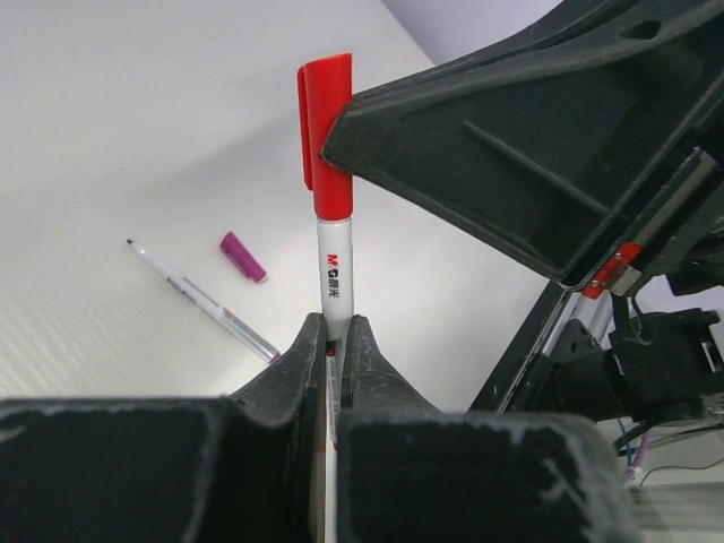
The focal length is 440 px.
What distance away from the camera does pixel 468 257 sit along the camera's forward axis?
47.9 centimetres

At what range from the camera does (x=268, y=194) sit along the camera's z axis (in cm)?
37.5

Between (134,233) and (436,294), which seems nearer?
(134,233)

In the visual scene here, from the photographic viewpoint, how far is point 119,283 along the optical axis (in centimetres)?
28.2

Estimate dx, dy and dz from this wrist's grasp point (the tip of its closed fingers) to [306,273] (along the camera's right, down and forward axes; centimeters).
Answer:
(-4.5, -2.0, 21.1)

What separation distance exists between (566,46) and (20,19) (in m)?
0.394

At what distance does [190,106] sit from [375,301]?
0.227 meters

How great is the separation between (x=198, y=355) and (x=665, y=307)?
638 millimetres

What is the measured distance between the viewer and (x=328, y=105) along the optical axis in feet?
0.345

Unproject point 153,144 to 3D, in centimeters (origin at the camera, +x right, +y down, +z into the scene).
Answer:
(-15.9, -10.0, 33.8)

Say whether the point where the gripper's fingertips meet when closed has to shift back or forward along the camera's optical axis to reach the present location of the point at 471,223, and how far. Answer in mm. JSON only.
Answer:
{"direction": "back", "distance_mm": 28}

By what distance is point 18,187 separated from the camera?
0.276m

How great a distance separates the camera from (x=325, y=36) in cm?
51.6

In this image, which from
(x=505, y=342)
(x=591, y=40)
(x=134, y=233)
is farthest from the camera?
(x=505, y=342)

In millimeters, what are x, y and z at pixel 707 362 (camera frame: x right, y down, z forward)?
(263, 67, 332)

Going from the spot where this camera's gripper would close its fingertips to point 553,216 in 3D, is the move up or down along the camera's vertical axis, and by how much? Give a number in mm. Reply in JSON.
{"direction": "up", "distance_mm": 35}

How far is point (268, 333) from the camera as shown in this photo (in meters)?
0.321

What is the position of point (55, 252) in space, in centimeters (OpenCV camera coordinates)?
(-18.8, -1.3, 27.0)

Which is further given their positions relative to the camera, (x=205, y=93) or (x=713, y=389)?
(x=205, y=93)

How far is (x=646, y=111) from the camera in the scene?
11.5 cm

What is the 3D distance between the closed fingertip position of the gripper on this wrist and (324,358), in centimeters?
4.6

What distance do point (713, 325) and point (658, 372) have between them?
57 millimetres

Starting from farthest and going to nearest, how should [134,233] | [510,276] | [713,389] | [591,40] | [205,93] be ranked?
[510,276] > [205,93] > [713,389] > [134,233] > [591,40]

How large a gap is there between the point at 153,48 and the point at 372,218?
0.243m

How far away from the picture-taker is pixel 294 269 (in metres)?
0.356

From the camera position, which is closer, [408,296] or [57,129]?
[57,129]

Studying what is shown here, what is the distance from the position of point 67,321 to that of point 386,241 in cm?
26.4
